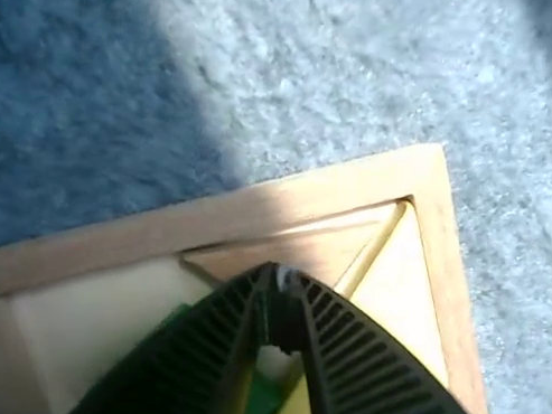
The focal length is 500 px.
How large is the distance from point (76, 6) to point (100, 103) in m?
0.022

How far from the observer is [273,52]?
0.391 feet

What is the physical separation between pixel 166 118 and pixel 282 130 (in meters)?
0.028

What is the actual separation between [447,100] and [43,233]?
10.5 centimetres

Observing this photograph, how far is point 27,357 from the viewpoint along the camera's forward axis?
0.132 meters

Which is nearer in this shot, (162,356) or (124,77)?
(162,356)

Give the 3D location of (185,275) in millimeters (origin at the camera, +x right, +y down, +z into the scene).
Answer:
(-23, 17, 129)

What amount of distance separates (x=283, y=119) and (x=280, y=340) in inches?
2.05

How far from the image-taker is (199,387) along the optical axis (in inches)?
3.42

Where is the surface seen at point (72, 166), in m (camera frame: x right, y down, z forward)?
(-0.048, -0.010, 0.124)

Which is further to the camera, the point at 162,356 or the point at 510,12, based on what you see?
the point at 510,12

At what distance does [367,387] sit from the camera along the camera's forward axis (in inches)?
3.39

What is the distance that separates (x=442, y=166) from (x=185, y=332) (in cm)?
7.1

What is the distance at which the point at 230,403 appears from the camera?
0.091 metres

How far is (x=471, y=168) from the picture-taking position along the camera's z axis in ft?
0.421

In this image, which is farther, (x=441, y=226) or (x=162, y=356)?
(x=441, y=226)

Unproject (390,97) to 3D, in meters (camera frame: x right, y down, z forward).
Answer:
(0.028, -0.027, 0.123)

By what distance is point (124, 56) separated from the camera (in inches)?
4.64

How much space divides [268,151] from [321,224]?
0.022 metres

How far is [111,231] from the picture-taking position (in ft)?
0.396

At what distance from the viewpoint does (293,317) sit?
0.373ft
